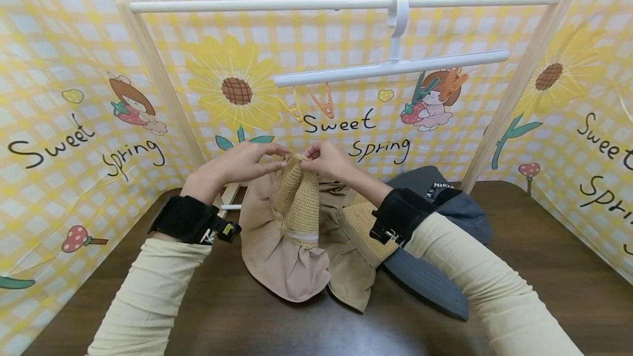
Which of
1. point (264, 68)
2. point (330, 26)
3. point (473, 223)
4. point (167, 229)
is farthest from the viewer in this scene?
point (473, 223)

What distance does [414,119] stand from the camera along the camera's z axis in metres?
0.56

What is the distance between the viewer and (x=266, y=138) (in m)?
0.54

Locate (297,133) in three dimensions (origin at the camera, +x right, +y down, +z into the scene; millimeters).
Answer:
(-64, -111, 539)

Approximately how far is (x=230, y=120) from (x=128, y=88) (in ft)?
0.63

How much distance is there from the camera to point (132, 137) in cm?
56.9

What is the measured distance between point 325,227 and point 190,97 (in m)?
0.40

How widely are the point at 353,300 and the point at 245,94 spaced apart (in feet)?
1.50

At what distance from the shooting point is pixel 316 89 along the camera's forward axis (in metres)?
0.46

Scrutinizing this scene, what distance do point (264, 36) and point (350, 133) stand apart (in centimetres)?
26.4

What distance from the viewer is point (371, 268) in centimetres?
44.3

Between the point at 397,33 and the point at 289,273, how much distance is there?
448 millimetres

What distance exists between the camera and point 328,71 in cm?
36.5

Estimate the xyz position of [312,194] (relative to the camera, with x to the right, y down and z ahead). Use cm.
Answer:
(-2.3, 3.0, 39.9)

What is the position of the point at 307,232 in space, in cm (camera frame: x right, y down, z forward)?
(-3.1, 10.1, 40.0)

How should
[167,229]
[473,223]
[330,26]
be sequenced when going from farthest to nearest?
[473,223], [330,26], [167,229]

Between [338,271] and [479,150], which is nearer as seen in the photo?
[338,271]

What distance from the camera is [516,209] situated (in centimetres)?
60.0

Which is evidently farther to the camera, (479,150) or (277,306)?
(479,150)

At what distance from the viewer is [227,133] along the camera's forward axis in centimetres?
53.0

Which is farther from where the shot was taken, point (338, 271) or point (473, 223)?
point (473, 223)

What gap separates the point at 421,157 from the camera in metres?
0.63

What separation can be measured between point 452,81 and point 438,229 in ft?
0.96
